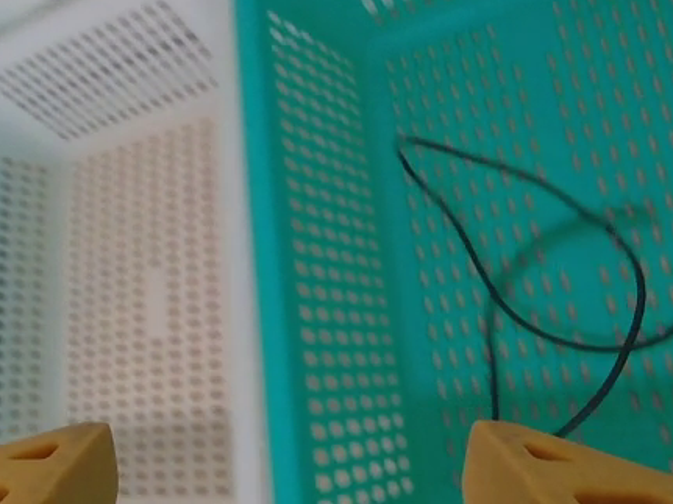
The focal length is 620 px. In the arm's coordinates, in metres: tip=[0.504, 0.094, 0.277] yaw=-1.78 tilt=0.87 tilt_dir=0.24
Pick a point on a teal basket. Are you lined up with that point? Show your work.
Teal basket: pixel (573, 21)
Going straight down, the gripper lands at: (524, 424)
Error right in the picture: about 0.050 m
Error up in the picture: about 0.213 m
Picture right, in the arm's axes = (cos(yaw), sin(yaw)) = (cos(-1.78), sin(-1.78)) = (-0.208, -0.978)
Picture up, in the arm's axes = (-sin(yaw), cos(yaw)) = (0.978, -0.208)
Move = error right * picture right + error up * picture up = 0.050 * (-0.208, -0.978) + 0.213 * (0.978, -0.208) = (0.198, -0.093) m
New position = tip + move = (0.504, 0.094) + (0.198, -0.093) = (0.702, 0.001) m
Distance to move = sqrt(0.198^2 + (-0.093)^2) = 0.219 m
Lined up (within 0.02 m)? 0.219 >= 0.02, so no
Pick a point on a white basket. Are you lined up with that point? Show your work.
White basket: pixel (77, 280)
Going straight down, the gripper lands at: (524, 424)
Error right in the picture: about -0.312 m
Error up in the picture: about 0.103 m
Picture right, in the arm's axes = (cos(yaw), sin(yaw)) = (cos(-1.78), sin(-1.78)) = (-0.208, -0.978)
Picture up, in the arm's axes = (-sin(yaw), cos(yaw)) = (0.978, -0.208)
Move = error right * picture right + error up * picture up = -0.312 * (-0.208, -0.978) + 0.103 * (0.978, -0.208) = (0.166, 0.284) m
New position = tip + move = (0.504, 0.094) + (0.166, 0.284) = (0.670, 0.378) m
Distance to move = sqrt(0.166^2 + 0.284^2) = 0.329 m
Lined up (within 0.02 m)? 0.329 >= 0.02, so no
